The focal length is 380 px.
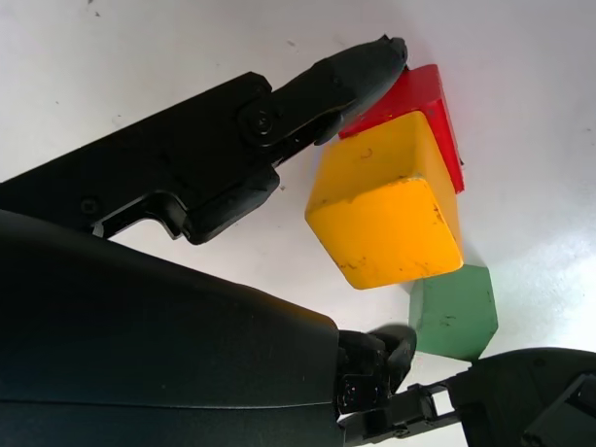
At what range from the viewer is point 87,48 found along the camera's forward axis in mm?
229

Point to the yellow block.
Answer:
[386, 212]

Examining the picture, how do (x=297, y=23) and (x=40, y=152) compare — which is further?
(x=40, y=152)

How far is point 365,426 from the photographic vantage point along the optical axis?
28.5 cm

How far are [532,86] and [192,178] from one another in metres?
0.186

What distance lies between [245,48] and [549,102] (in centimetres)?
16.1

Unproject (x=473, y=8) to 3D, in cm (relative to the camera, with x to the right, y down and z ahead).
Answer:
(8.1, -9.9, 17.3)

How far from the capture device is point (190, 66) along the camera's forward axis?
0.726 ft

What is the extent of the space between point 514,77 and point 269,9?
0.127m

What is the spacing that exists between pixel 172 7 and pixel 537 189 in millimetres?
230

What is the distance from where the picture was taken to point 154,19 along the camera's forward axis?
209mm

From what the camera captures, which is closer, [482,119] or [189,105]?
[189,105]

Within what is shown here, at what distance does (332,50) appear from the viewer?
0.197 metres

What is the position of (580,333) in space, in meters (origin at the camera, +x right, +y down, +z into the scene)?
(0.221, 0.086, 0.290)

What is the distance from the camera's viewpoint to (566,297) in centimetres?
27.1

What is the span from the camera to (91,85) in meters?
0.244

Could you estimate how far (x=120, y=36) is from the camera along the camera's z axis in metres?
0.220

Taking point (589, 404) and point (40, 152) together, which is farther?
point (40, 152)
